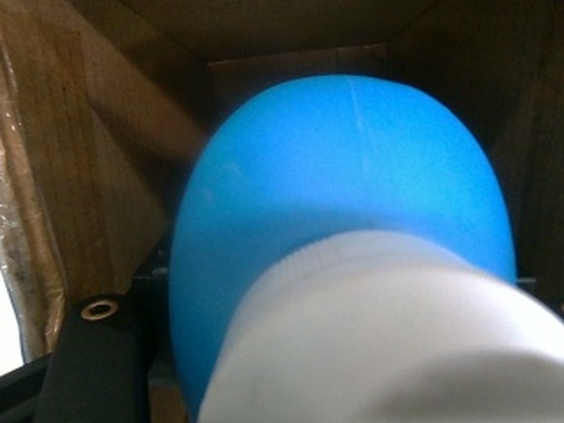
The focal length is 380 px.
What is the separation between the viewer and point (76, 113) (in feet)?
0.373

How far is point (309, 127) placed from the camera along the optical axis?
8.4cm

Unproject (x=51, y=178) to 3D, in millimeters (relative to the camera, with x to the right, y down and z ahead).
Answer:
(-63, -9, 104)

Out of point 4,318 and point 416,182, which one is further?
point 4,318

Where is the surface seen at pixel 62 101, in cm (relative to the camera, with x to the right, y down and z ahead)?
(-6.3, -3.2, 10.9)

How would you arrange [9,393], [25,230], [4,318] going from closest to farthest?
1. [9,393]
2. [25,230]
3. [4,318]

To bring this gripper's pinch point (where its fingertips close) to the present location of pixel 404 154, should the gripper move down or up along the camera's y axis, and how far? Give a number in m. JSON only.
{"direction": "up", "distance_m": 0.020}

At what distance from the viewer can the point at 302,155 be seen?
0.270 feet

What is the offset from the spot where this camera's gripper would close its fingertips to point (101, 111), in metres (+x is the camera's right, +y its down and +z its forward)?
(-0.065, -0.039, 0.005)

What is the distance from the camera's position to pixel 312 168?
0.268 ft

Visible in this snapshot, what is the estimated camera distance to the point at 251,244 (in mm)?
82

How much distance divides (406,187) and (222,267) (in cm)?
4.3

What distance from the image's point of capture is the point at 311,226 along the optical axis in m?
0.080

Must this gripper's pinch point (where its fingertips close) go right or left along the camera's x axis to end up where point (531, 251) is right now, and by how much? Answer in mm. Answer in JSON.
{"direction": "right", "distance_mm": 64}

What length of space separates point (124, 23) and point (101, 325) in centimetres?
10.7

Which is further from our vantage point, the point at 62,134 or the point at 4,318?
the point at 4,318

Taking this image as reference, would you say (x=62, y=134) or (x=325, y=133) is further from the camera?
(x=62, y=134)

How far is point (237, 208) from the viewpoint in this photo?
3.26 inches

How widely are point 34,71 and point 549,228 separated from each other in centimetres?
14.8

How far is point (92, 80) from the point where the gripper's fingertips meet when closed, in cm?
8.5

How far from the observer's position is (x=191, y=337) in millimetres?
85

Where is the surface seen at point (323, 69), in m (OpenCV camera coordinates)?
(0.024, -0.083, 0.225)

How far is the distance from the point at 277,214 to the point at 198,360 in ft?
0.122

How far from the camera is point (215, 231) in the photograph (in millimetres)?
84

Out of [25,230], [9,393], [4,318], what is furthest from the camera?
[4,318]

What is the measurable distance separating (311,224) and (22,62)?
8.4 cm
